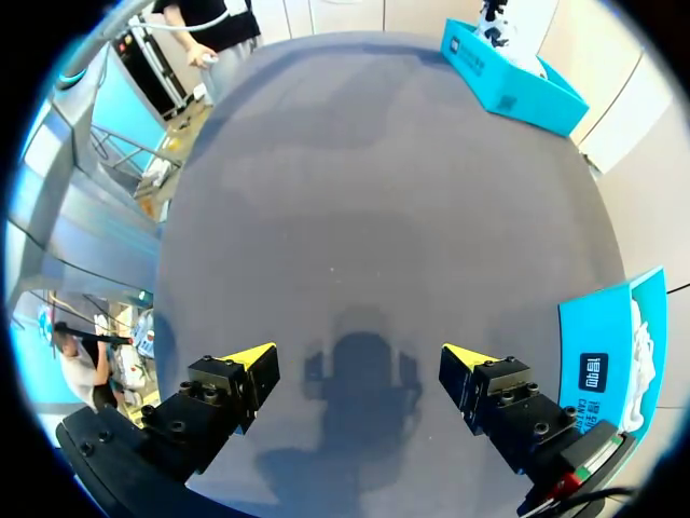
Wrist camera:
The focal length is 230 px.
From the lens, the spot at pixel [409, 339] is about 9.6 inches away.
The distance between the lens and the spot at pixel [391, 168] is 12.0 inches.
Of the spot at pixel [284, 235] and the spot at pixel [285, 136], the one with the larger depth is the spot at pixel [285, 136].
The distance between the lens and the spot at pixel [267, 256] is 10.7 inches.
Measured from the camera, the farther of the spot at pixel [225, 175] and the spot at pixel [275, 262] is the spot at pixel [225, 175].
